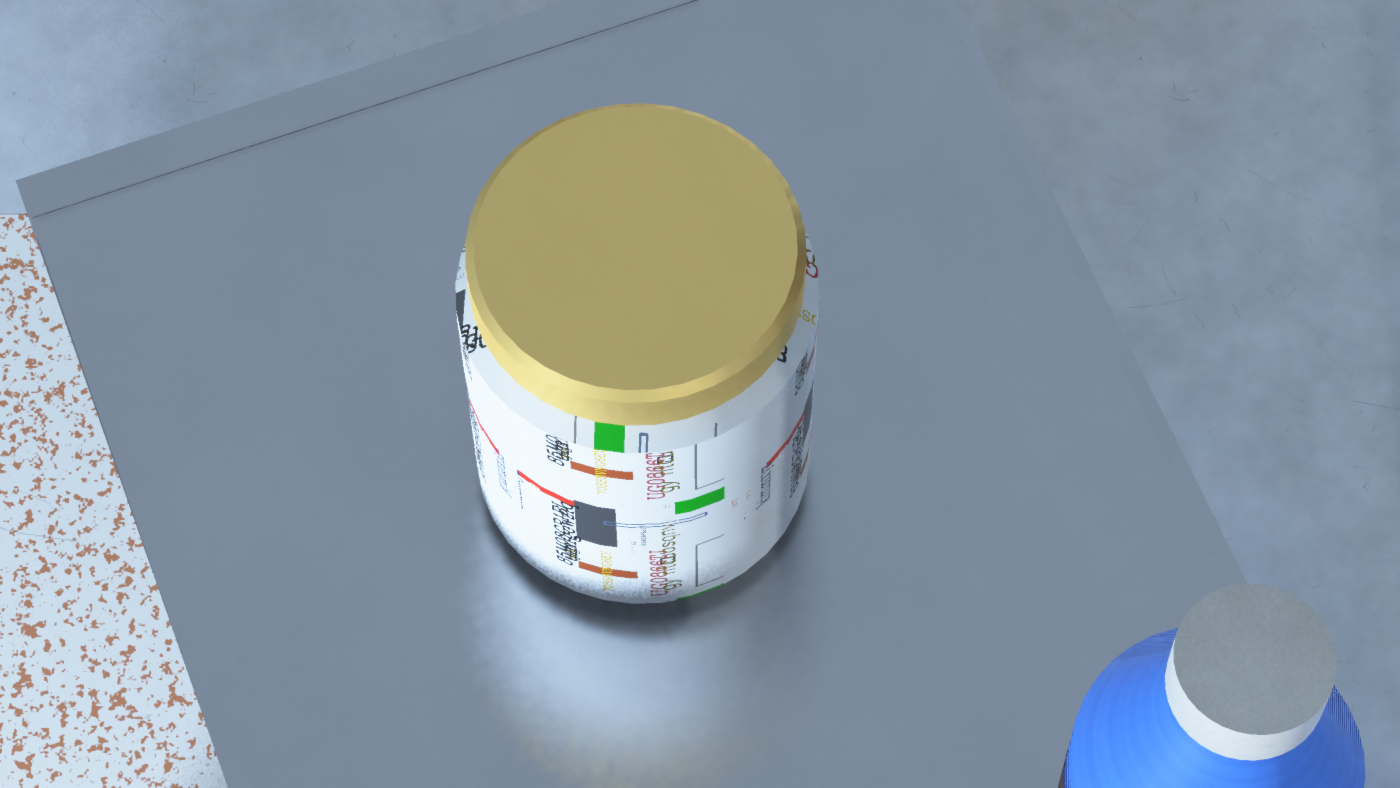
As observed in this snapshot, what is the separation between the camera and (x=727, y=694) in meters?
0.83

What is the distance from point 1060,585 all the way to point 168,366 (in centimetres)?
22.5

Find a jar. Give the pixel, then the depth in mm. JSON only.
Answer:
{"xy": [639, 351], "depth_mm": 749}

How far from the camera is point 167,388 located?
86.7 cm

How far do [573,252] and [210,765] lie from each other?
84.1 centimetres

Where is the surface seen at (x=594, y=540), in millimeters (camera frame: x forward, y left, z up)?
(805, 24, -33)

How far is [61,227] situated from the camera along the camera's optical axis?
88.7 centimetres

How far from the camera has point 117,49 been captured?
2.70 meters

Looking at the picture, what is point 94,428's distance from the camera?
5.350 feet

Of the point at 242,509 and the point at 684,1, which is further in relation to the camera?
the point at 684,1

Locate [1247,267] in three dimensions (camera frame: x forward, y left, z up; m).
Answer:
(2.613, -0.405, 0.094)

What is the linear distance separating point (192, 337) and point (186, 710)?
0.72 metres

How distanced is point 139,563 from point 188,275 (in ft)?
2.42

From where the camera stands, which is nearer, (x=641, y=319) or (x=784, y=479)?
(x=641, y=319)

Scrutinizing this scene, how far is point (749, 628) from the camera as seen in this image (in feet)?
2.75

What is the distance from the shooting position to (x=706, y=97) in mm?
903

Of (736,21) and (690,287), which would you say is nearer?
(690,287)

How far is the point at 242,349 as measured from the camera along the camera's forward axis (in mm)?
871
